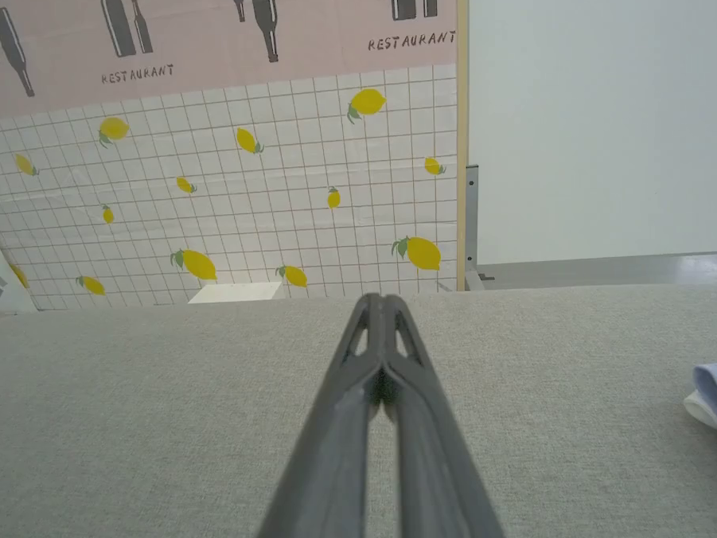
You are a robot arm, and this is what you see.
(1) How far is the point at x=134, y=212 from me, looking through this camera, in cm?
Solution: 100.6
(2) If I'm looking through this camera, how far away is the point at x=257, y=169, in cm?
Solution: 91.8
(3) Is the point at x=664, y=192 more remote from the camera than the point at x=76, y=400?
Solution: Yes.
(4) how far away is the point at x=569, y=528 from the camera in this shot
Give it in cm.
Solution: 20.0
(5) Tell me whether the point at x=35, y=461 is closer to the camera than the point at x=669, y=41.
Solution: Yes.
